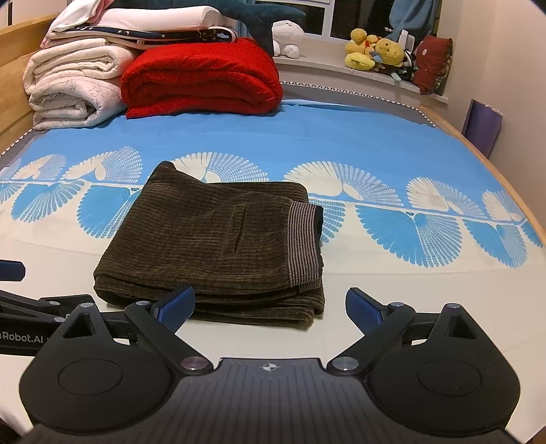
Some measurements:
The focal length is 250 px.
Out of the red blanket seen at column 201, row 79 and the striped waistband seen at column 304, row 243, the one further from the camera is the red blanket.
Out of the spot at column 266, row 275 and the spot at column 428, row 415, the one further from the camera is the spot at column 266, row 275.
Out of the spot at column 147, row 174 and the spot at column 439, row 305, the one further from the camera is the spot at column 147, row 174.
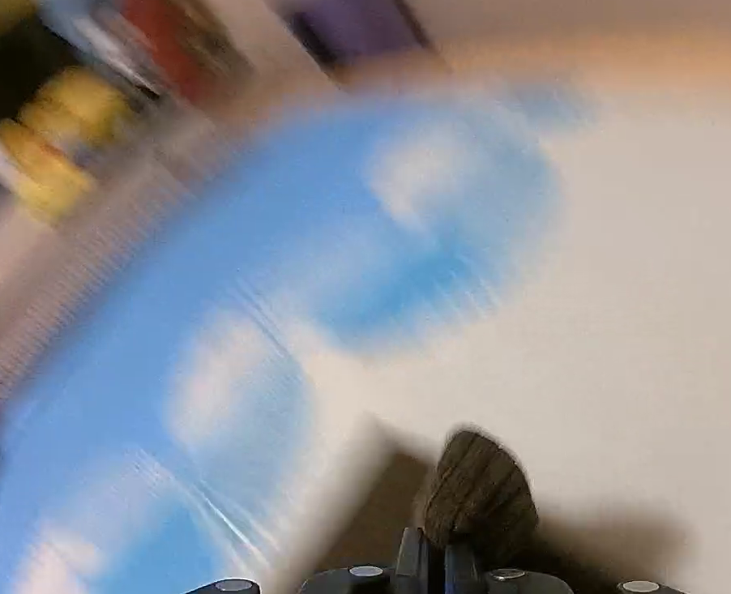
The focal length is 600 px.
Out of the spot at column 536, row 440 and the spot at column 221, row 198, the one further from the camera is the spot at column 221, row 198.
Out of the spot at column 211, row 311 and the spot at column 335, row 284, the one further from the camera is the spot at column 211, row 311.
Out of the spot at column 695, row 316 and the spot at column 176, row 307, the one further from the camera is the spot at column 176, row 307.
